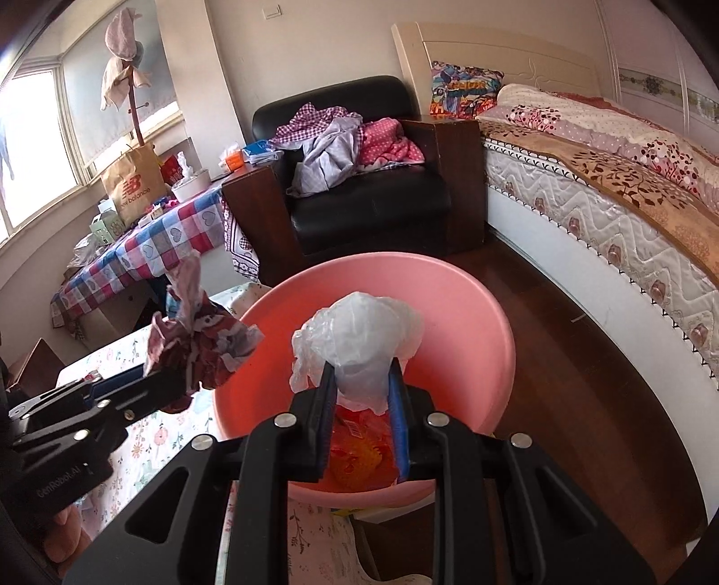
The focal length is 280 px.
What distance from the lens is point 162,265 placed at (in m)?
0.900

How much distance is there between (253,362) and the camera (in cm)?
23.7

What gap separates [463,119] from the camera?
864mm

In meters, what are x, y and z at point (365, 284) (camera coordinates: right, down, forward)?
(0.004, -0.012, 0.284)

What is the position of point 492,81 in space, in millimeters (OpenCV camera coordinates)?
(681, -1111, 983)

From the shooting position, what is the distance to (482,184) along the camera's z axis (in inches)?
36.92

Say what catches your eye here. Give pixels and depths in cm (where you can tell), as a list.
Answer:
- pink basin (450, 315): 24.7 cm
- orange wrapper (359, 455)
- bed (606, 214)

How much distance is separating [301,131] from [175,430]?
128.5 cm

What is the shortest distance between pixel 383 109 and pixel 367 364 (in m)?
1.435

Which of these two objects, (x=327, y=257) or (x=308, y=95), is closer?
(x=327, y=257)

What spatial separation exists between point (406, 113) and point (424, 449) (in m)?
1.519

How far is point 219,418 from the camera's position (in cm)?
15.8

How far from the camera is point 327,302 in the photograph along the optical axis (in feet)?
0.949

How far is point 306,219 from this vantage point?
0.894 metres

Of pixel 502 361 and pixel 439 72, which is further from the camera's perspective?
pixel 439 72

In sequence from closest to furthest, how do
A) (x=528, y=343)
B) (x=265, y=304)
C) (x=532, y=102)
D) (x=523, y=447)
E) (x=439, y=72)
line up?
(x=523, y=447) < (x=265, y=304) < (x=528, y=343) < (x=532, y=102) < (x=439, y=72)

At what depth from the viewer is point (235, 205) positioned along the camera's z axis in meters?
0.825

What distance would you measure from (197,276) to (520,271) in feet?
3.445
